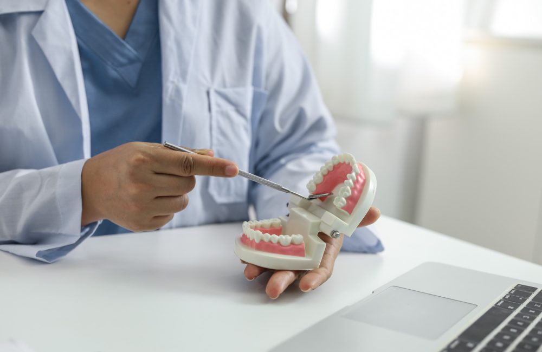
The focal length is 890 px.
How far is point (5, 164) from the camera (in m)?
0.921
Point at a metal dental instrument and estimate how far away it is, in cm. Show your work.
Location: (255, 177)
Edges: (163, 143), (328, 195)
Apparent span = sqrt((328 - 163)^2 + (195 - 143)^2) = 173 px
Physical span ≈ 15.1 cm
Distance from the camera = focal length * physical span / apparent span = 890 * 15.1 / 173 = 77.7 cm
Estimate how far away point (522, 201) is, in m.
1.372
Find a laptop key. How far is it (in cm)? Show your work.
Location: (486, 324)
Edges: (461, 339), (510, 310)
Apparent span = sqrt((510 - 461)^2 + (339 - 310)^2) = 57 px
Physical span ≈ 4.6 cm
Distance from the camera = focal length * physical span / apparent span = 890 * 4.6 / 57 = 71.8 cm
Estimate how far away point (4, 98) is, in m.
0.916
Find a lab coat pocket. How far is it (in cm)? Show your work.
Location: (230, 139)
Edges: (229, 202), (231, 89)
Apparent span = sqrt((231 - 229)^2 + (202 - 89)^2) = 113 px
Physical span ≈ 13.3 cm
Distance from the camera = focal length * physical span / apparent span = 890 * 13.3 / 113 = 104.8 cm
